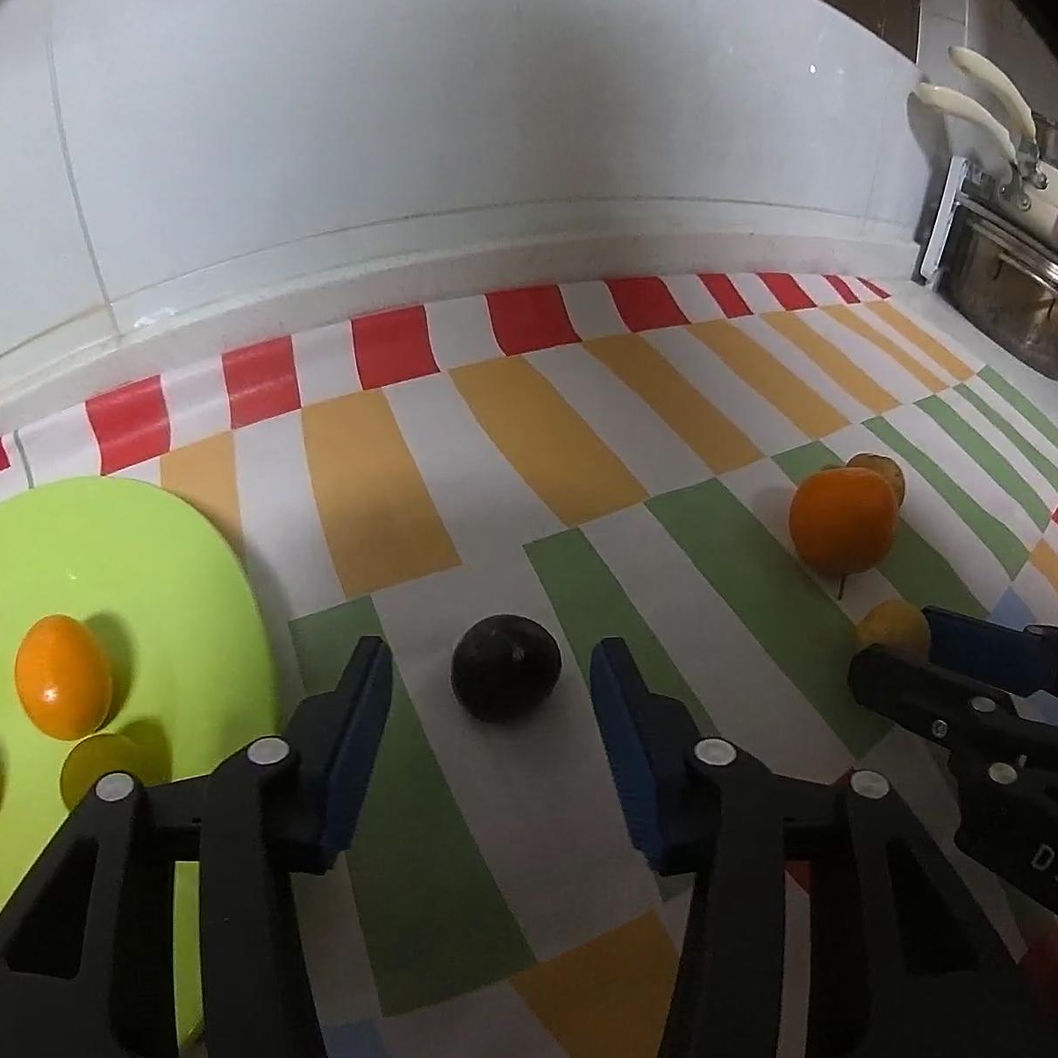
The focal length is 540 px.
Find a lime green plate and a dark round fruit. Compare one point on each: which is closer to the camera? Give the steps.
Lime green plate: at (85, 532), depth: about 15.7 cm
Dark round fruit: at (506, 668), depth: about 12.4 cm
Compare the depths: 12.4 < 15.7
Answer: dark round fruit
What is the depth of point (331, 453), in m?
0.208
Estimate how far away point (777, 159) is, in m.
0.287
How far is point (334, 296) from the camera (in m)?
0.235
